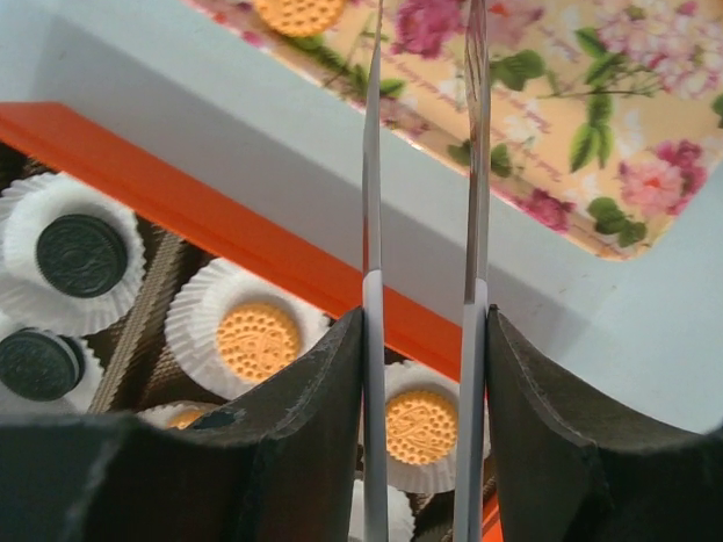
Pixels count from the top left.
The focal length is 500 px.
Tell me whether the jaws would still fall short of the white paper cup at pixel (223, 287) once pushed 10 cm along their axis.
nope
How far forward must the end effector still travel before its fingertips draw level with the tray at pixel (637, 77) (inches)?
5.7 in
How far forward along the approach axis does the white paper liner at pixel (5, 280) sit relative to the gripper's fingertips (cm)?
8.8 cm
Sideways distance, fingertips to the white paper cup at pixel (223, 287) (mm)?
114 mm left
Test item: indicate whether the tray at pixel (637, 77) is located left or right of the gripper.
right
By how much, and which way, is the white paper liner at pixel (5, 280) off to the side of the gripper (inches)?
9.4 in left
